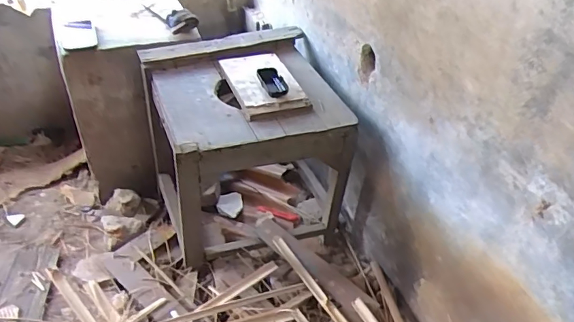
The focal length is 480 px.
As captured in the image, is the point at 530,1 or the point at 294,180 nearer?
the point at 530,1

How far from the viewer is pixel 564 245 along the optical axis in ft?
2.45

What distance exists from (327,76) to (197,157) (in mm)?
489

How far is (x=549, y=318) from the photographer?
79.3cm

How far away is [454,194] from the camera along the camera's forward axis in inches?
37.25

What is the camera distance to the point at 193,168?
3.397ft

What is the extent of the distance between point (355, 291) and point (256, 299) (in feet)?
0.78

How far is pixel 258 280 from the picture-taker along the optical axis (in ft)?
3.88

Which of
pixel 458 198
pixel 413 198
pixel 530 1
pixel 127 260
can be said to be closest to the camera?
pixel 530 1

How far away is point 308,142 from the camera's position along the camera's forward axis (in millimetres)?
1053

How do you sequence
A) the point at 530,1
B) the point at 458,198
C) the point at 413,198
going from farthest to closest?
the point at 413,198
the point at 458,198
the point at 530,1

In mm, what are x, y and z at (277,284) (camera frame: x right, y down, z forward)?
(-25, 314, 1232)

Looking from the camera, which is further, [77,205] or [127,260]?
[77,205]

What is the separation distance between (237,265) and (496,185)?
0.70m

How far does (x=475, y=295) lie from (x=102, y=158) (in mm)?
1098

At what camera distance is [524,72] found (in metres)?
0.73

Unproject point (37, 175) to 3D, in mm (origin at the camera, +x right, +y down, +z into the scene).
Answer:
(-782, 46, 1521)

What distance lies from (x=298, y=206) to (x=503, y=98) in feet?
2.54

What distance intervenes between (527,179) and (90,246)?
108.1 centimetres

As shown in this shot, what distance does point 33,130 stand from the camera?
159.4 centimetres

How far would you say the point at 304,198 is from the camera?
1508 millimetres

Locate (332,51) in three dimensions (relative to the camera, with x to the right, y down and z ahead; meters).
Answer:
(0.117, -0.279, 1.230)
